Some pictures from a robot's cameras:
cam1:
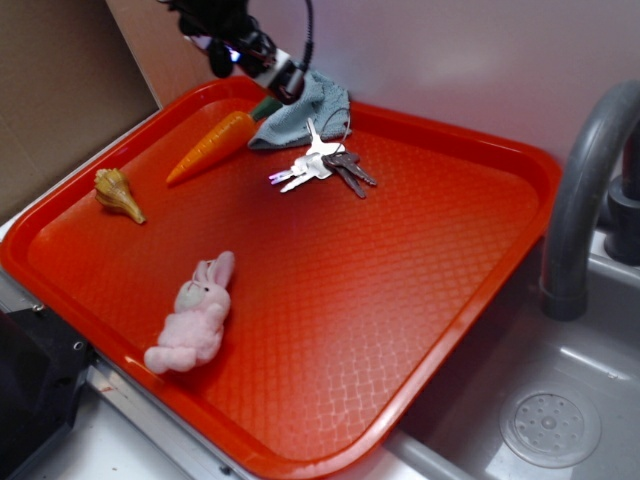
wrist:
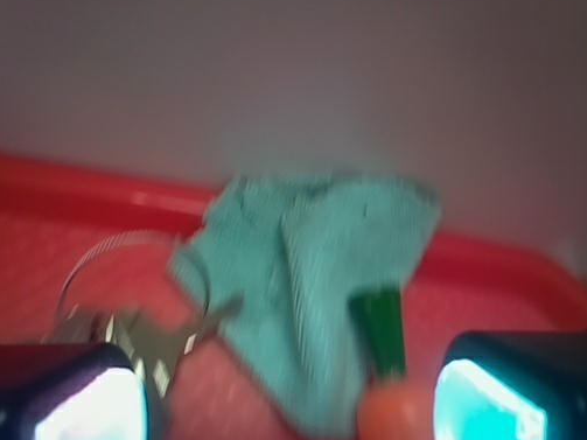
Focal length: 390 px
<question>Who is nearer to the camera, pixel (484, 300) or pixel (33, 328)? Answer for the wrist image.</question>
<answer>Pixel (33, 328)</answer>
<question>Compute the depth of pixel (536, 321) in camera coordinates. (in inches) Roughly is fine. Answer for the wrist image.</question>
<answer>About 8 inches</answer>
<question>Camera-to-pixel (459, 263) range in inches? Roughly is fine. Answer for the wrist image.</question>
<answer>About 8 inches</answer>
